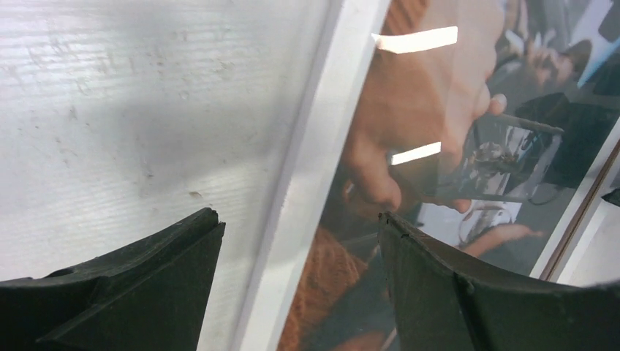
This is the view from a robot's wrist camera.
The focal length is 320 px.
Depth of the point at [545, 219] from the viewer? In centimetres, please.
31.4 centimetres
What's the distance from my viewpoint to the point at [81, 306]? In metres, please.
0.060 metres
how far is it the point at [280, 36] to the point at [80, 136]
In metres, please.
0.112 metres
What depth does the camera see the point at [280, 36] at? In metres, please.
0.172 metres
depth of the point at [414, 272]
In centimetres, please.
9.7 centimetres
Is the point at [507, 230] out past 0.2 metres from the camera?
yep
